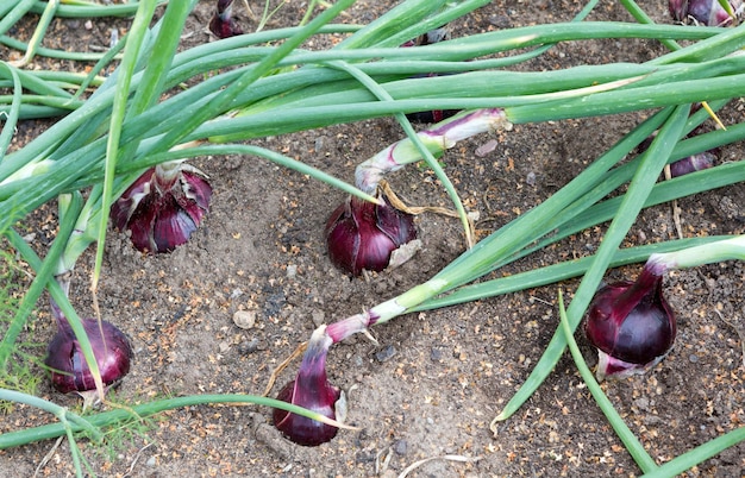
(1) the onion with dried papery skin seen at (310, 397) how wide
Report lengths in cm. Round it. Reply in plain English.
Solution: 5 cm
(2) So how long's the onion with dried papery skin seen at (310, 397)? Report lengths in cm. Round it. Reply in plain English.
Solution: 9 cm or so.
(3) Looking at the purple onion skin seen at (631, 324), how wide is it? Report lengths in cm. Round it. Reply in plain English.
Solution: 7 cm
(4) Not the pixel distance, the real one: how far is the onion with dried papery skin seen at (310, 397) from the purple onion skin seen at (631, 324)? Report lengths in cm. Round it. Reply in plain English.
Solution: Approximately 26 cm.
